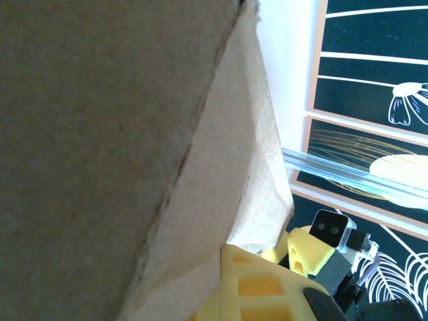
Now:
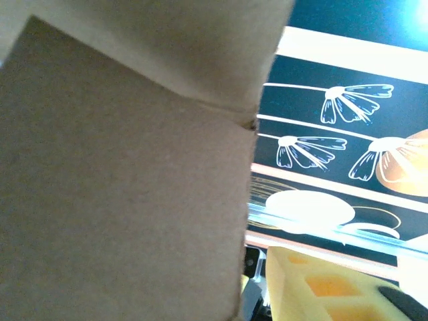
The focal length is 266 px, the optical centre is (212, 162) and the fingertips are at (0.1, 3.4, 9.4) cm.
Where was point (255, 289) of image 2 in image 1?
[342, 261]
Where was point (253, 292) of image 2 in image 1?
[339, 264]
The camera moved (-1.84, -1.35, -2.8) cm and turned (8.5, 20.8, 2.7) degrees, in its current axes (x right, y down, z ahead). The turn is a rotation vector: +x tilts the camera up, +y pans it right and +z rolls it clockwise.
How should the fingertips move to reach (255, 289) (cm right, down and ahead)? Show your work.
Same point in image 1: (342, 261)
Lens distortion: small
With the camera's turn undone = (342, 261) rotated by (-8.5, -20.8, -2.7) degrees = (246, 292)
Shift in x = 246 - 255 = -9 px, too small to triangulate
Depth by eye ~ 29.6 cm
Right of the camera ~ 4.8 cm
Down from the camera ~ 14.4 cm
From the fingertips = (right, down, depth) - fingertips = (4.8, 14.4, 29.6) - (0.1, 3.4, 9.4) = (4.7, 11.0, 20.2) cm
Is that point where the fingertips would close? no
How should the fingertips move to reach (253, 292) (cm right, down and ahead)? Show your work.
Same point in image 1: (339, 264)
Lens distortion: too large to triangulate
Depth by eye ~ 29.3 cm
Right of the camera ~ 4.5 cm
Down from the camera ~ 14.5 cm
From the fingertips = (right, down, depth) - fingertips = (4.5, 14.5, 29.3) - (0.1, 3.4, 9.4) = (4.4, 11.1, 19.9) cm
Is that point where the fingertips would close? no
